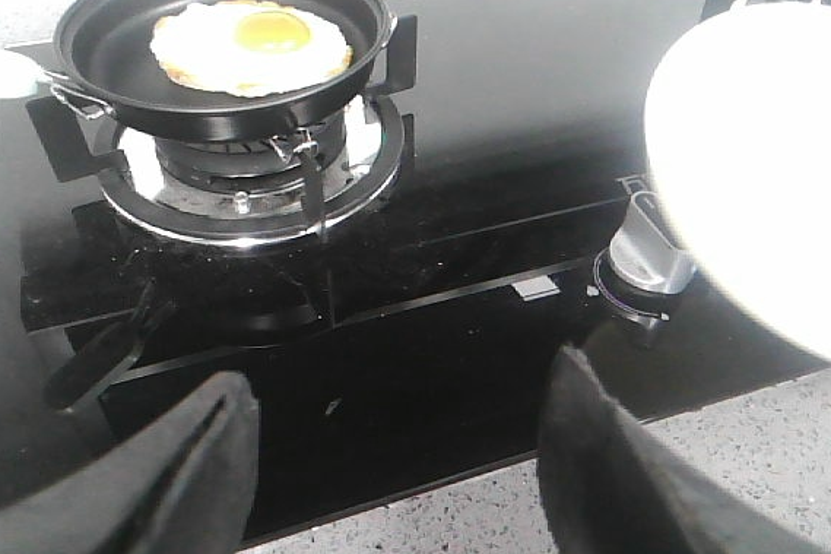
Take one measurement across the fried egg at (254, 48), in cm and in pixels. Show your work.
True size ≈ 10.4 cm
Opposite edges: (151, 48), (351, 48)
Apparent size = 351 - 151 = 200 px
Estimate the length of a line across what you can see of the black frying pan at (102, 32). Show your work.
True size ≈ 15.7 cm
Opposite edges: (56, 46), (383, 46)
Apparent size = 383 - 56 = 327 px
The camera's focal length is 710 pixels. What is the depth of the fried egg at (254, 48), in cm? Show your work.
Distance from the camera = focal length · true size / apparent size = 710 · 10.4 / 200 = 36.9 cm
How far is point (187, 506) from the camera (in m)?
0.09
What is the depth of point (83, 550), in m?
0.07
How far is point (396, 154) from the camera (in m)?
0.42
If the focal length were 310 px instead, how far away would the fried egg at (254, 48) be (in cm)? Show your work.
Distance from the camera = focal length · true size / apparent size = 310 · 10.4 / 200 = 16.1 cm
